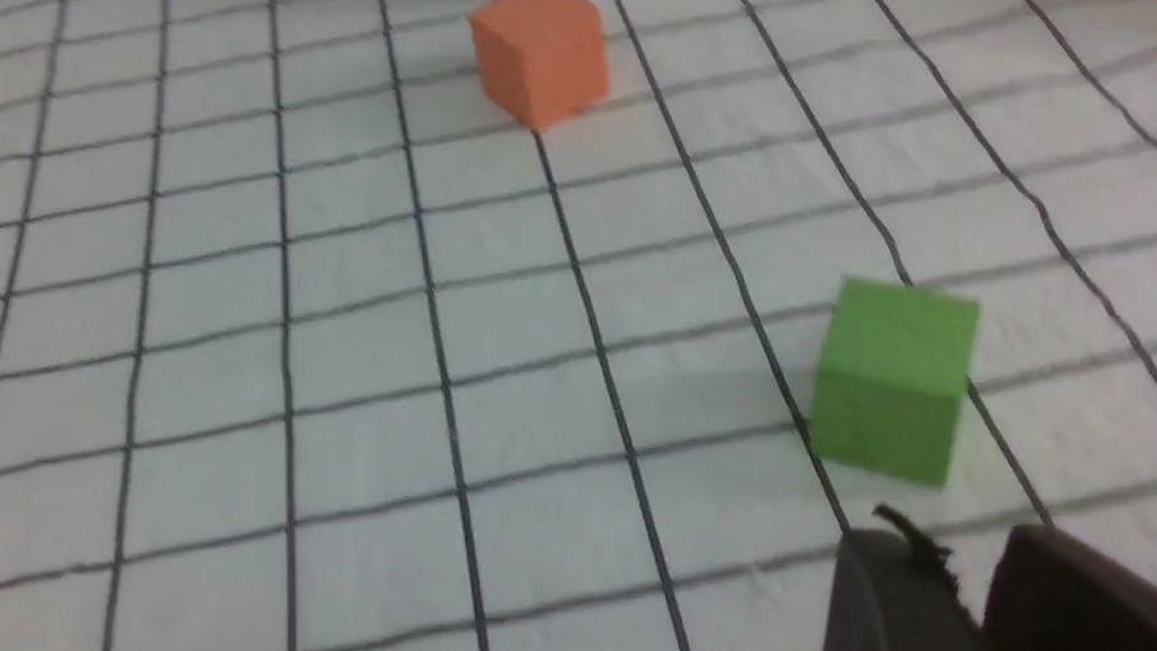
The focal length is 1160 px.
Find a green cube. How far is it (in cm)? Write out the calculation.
Location: (890, 378)
Opposite edges: (873, 470), (909, 287)
Size in pixels = √((909 - 873)² + (470 - 287)²) = 187 px
Actual size ≈ 5.0 cm
Distance from the camera = focal length · actual size / size in pixels = 1160 · 5.0 / 187 = 31.0 cm
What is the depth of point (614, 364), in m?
0.359
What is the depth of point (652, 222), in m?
0.404
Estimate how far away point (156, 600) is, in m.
0.315
